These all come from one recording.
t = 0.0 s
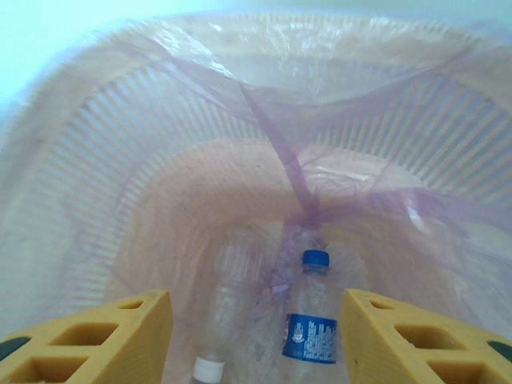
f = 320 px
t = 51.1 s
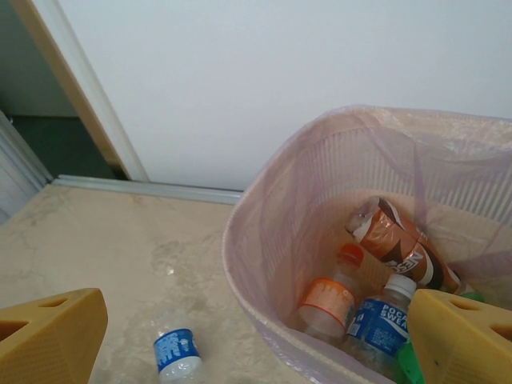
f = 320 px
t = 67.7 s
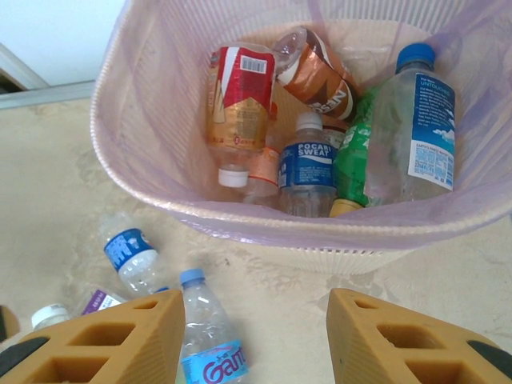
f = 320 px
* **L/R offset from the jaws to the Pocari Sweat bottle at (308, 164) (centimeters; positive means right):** +5.2
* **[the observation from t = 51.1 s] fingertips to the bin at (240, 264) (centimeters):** 13.6
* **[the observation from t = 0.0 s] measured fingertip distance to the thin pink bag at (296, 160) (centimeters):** 17.5
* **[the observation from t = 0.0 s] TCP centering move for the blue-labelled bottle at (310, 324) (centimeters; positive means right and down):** [+5.4, +19.0]
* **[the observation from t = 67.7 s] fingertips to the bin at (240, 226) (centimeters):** 5.2
